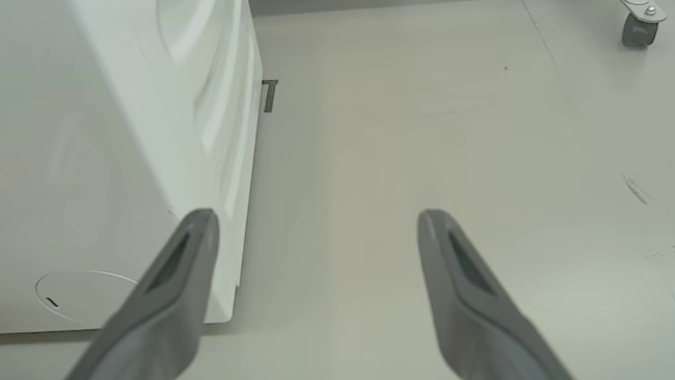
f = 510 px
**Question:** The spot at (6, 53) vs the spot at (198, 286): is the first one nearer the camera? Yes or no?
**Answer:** no

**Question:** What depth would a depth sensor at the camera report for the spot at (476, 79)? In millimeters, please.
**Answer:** 768

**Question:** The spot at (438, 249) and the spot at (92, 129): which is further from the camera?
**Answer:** spot at (92, 129)

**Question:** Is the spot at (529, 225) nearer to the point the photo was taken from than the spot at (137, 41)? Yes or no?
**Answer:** no

